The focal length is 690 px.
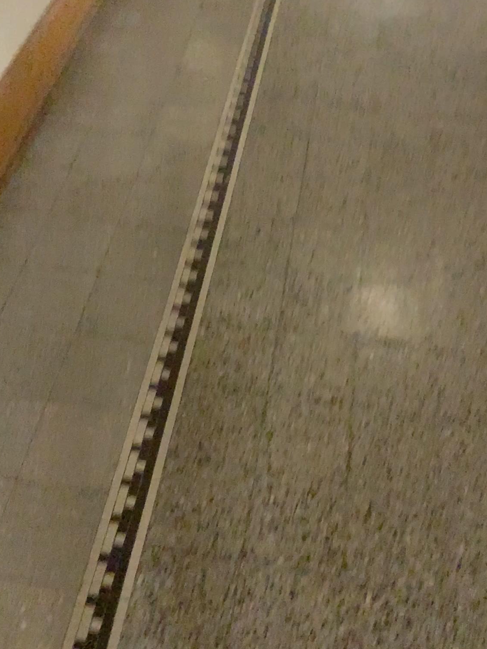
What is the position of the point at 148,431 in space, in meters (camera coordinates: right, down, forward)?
(-0.21, 0.24, 1.56)

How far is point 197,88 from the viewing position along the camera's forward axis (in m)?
2.39

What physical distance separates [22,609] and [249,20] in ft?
7.42

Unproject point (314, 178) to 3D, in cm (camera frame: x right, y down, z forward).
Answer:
(22, -45, 210)

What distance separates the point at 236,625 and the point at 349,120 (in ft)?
5.39

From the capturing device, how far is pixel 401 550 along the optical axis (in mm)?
1389

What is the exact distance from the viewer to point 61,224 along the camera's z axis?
196 cm

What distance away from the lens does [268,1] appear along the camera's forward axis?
110 inches

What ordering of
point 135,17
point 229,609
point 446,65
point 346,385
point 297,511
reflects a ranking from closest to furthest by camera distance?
1. point 229,609
2. point 297,511
3. point 346,385
4. point 446,65
5. point 135,17

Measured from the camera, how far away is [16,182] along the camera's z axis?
6.79ft

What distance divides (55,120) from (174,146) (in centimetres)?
42

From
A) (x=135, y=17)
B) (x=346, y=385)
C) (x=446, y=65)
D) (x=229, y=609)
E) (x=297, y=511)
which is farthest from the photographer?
(x=135, y=17)

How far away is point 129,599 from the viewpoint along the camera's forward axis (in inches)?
52.1

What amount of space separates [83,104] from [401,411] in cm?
150

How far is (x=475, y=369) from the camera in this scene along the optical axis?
1.67m

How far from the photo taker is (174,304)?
178 cm

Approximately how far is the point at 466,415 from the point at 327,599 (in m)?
0.55

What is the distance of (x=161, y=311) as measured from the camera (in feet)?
5.80

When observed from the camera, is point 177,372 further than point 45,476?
Yes

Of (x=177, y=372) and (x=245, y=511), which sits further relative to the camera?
(x=177, y=372)

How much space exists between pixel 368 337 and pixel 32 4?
1.46 meters

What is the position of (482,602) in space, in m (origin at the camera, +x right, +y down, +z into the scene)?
(0.47, 0.54, 1.33)

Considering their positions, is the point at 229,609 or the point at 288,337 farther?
the point at 288,337
